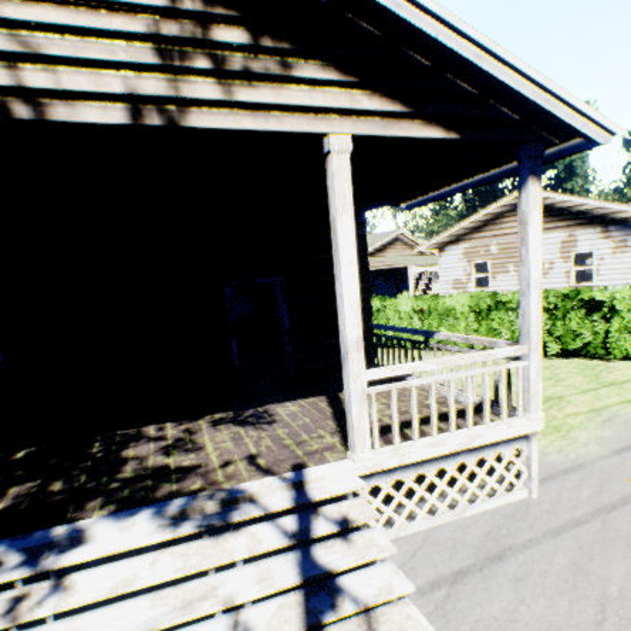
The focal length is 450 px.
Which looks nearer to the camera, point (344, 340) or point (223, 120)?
point (223, 120)

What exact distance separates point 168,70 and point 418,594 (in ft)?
17.4

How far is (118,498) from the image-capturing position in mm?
4803

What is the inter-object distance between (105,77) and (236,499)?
3.87 m

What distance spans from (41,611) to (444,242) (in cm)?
2495

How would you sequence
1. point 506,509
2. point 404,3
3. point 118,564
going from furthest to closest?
point 506,509 → point 404,3 → point 118,564

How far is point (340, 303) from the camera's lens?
16.0 ft

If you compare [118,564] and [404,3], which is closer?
[118,564]

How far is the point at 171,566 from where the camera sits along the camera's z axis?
3789 mm

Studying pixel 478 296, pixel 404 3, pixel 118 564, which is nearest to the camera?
pixel 118 564

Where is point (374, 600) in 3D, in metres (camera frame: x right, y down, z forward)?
(0.51, 2.43, 3.61)

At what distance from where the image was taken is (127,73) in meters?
4.11

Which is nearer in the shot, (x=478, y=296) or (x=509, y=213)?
(x=478, y=296)

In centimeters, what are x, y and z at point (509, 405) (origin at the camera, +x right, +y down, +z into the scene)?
(275, 129, 616)

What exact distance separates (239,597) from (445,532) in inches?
108

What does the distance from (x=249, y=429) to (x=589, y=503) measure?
15.6 ft

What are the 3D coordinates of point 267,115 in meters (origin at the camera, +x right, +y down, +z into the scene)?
(-0.42, -1.82, 4.48)

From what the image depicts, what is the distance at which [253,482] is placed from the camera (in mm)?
4655

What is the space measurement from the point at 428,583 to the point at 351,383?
2181 mm

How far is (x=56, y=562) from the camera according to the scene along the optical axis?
3.70 metres

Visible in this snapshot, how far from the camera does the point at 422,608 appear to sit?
12.9 ft

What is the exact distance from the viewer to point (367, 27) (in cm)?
476

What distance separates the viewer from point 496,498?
5.65 metres
